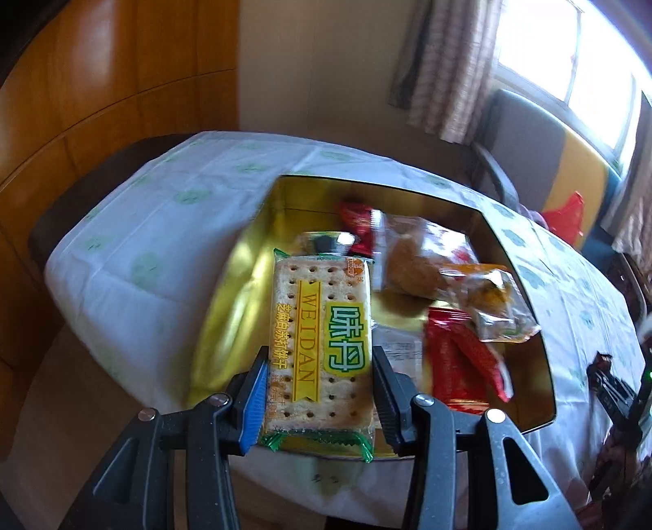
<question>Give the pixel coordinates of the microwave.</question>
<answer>There isn't a microwave in this view.</answer>
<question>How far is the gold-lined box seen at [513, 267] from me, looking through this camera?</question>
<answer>The camera is 21.4 cm from the gold-lined box seen at [513, 267].</answer>
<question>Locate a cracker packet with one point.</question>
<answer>[322, 347]</answer>
